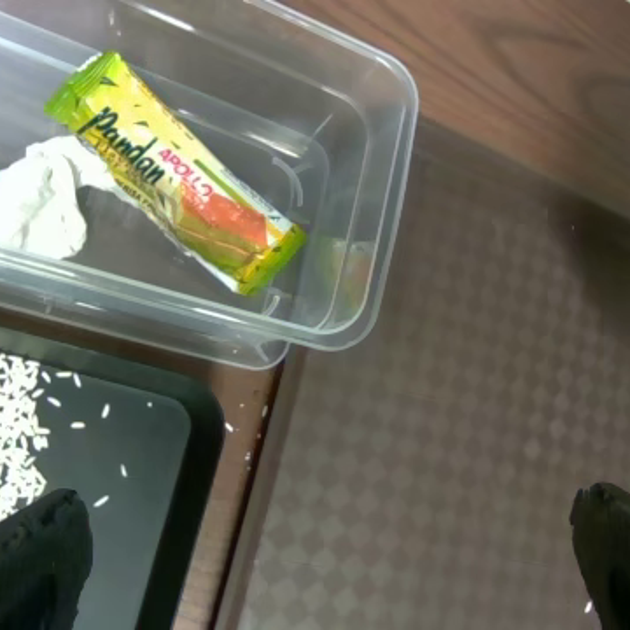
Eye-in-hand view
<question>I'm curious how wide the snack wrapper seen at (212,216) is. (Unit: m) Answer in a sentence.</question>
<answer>The width across the snack wrapper seen at (212,216) works out to 0.044 m.</answer>
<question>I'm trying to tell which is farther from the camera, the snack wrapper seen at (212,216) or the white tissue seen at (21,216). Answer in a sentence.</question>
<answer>Between the snack wrapper seen at (212,216) and the white tissue seen at (21,216), the greater distance from the camera belongs to the snack wrapper.</answer>
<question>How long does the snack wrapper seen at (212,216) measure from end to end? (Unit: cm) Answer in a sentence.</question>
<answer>At full length, the snack wrapper seen at (212,216) measures close to 13.4 cm.</answer>
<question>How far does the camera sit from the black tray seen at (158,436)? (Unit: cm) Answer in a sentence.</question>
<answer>The black tray seen at (158,436) is at a depth of 28.7 cm.</answer>
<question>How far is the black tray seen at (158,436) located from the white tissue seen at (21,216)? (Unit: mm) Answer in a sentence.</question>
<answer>The straight-line distance between the black tray seen at (158,436) and the white tissue seen at (21,216) is 122 mm.</answer>
